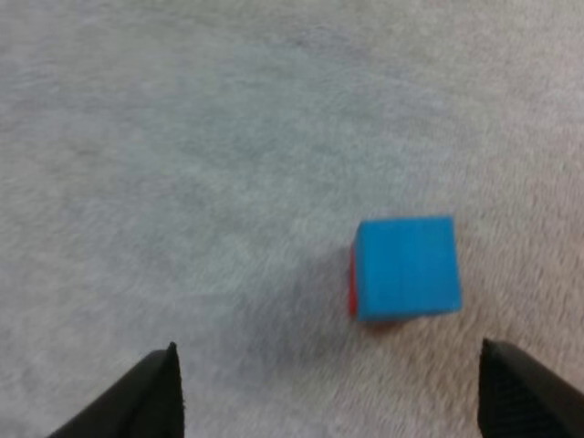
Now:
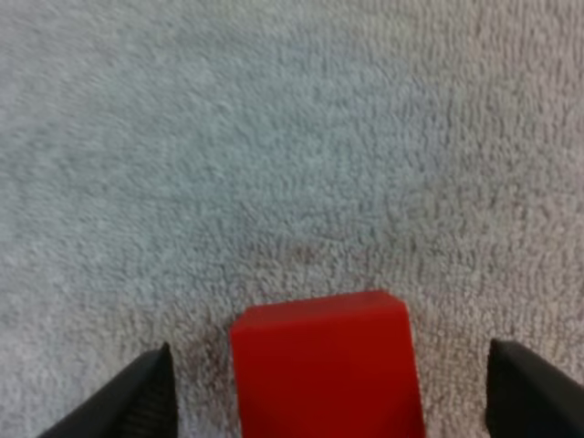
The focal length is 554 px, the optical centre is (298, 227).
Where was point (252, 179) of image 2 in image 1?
[365, 184]
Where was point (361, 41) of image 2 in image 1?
[430, 130]
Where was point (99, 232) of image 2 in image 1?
[286, 194]
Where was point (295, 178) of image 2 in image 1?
[386, 187]
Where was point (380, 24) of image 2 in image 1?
[440, 124]
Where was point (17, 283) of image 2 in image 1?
[243, 210]
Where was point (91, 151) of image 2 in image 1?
[290, 156]
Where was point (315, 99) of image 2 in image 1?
[403, 152]
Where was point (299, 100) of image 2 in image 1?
[395, 152]
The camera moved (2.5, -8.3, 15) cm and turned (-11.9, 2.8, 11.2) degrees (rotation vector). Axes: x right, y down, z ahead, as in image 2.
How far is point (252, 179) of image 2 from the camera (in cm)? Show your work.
In image 1: (365, 184)
Lens distortion: small
Without the rotation = (365, 184) rotated by (11.9, -2.8, -11.2) degrees = (318, 56)
Disparity in y = 56 − 179 = -123 px
Pixels from centre = 56 − 227 = -171 px
Depth = (focal length × move down − pixels from centre × move ahead) / disparity = (554 × (-8.3) − (-171) × 15) / (-123) = (-4598.2 − (-2565)) / (-123) = -2033.2 / (-123) = 16.5 cm
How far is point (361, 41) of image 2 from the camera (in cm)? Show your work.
In image 1: (430, 130)
Lens distortion: small
Without the rotation = (430, 130) rotated by (11.9, -2.8, -11.2) degrees = (375, -16)
Disparity in y = -16 − 41 = -57 px
Pixels from centre = -16 − 227 = -243 px
Depth = (focal length × move down − pixels from centre × move ahead) / disparity = (554 × (-8.3) − (-243) × 15) / (-57) = (-4598.2 − (-3645)) / (-57) = -953.2 / (-57) = 16.7 cm
